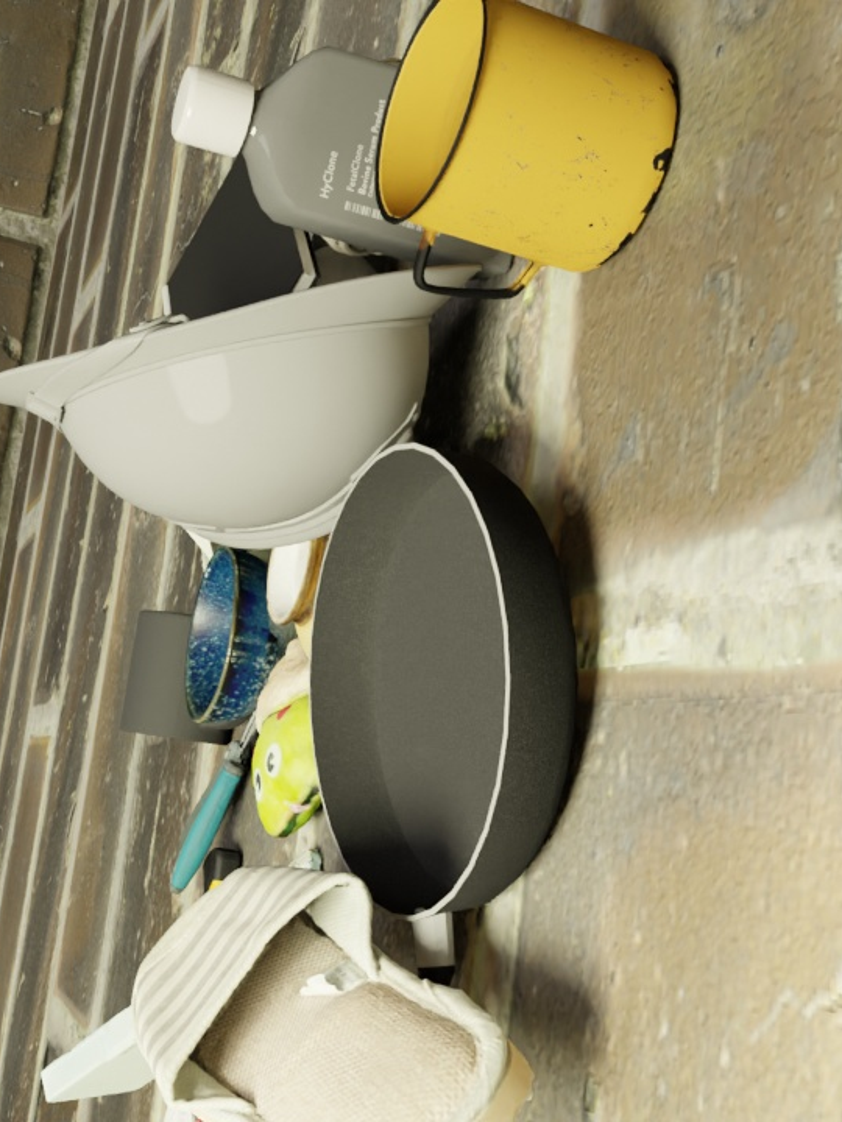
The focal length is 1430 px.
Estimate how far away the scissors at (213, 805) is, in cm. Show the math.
Opposite edges: (255, 724), (173, 891)
Real size parallel to the image plane ≈ 12.7 cm
Size in the image = √((255 − 173)² + (891 − 724)²) = 186 px
Depth = focal length × real size / size in the image = 1430 × 12.7 / 186 = 97.6 cm
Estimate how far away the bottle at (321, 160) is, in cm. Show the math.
Opposite edges: (184, 71), (505, 271)
Real size parallel to the image plane ≈ 18.4 cm
Size in the image = √((505 − 184)² + (271 − 71)²) = 378 px
Depth = focal length × real size / size in the image = 1430 × 18.4 / 378 = 69.6 cm
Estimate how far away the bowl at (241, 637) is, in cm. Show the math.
Opposite edges: (251, 552), (220, 728)
Real size parallel to the image plane ≈ 11.5 cm
Size in the image = √((251 − 220)² + (728 − 552)²) = 179 px
Depth = focal length × real size / size in the image = 1430 × 11.5 / 179 = 91.9 cm
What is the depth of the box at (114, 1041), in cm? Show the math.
Opposite edges: (308, 849), (108, 1096)
Real size parallel to the image plane ≈ 18.4 cm
Size in the image = √((308 − 108)² + (1096 − 849)²) = 318 px
Depth = focal length × real size / size in the image = 1430 × 18.4 / 318 = 82.7 cm
